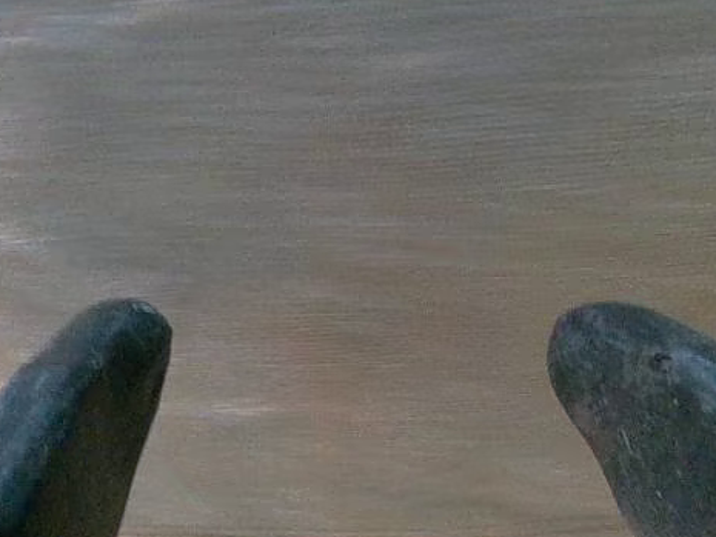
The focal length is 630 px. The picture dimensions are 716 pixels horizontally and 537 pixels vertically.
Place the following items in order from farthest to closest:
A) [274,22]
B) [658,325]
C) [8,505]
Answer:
1. [274,22]
2. [658,325]
3. [8,505]

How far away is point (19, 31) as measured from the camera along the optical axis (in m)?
0.14

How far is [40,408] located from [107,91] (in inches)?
4.19

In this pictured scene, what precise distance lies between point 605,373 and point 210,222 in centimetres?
11.0

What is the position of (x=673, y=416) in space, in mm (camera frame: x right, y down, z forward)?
(36, 17, 75)

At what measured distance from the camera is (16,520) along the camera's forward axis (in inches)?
2.17

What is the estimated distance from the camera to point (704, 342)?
0.254 feet

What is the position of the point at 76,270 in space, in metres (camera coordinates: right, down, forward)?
(-0.084, 0.000, 0.180)

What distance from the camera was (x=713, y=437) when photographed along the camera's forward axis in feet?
0.23

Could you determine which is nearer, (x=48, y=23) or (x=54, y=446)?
(x=54, y=446)

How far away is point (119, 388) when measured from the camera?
79mm

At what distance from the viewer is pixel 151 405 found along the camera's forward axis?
94mm

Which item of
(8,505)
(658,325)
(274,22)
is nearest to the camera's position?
(8,505)

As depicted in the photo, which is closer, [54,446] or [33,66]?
[54,446]

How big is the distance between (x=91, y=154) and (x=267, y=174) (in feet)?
0.15

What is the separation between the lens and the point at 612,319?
9.0 cm

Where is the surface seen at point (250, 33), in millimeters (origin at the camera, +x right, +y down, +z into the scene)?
(-24, -53, 140)

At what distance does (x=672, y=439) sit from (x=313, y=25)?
0.352ft

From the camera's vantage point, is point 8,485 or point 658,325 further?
point 658,325

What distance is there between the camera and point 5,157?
0.535 ft

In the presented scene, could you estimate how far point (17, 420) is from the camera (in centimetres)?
6.2
